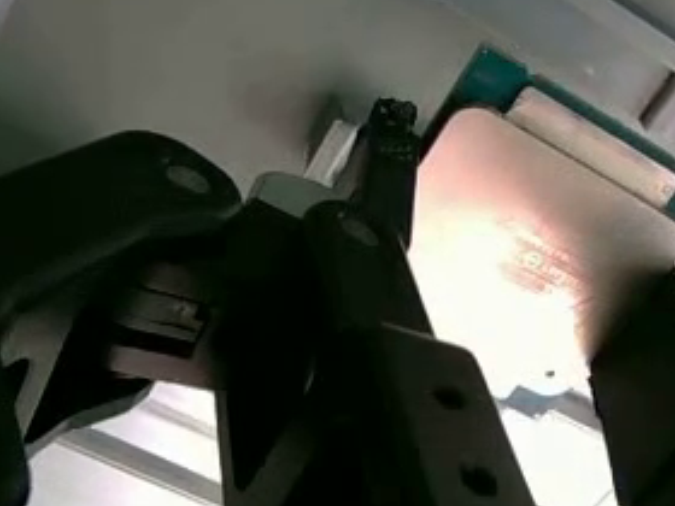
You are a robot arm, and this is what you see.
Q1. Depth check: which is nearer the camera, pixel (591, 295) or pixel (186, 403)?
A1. pixel (591, 295)

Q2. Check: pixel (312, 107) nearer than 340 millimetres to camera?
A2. yes

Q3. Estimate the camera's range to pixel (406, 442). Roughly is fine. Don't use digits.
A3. seventy-eight millimetres

